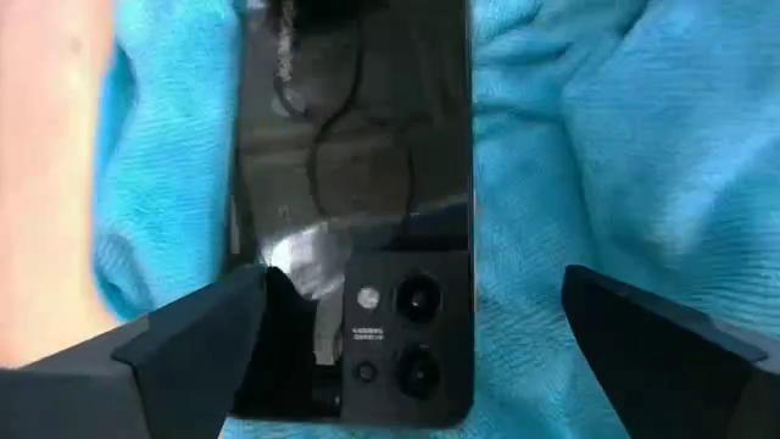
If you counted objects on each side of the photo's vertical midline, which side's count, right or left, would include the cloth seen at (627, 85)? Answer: right
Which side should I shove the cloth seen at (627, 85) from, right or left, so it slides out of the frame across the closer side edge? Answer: left
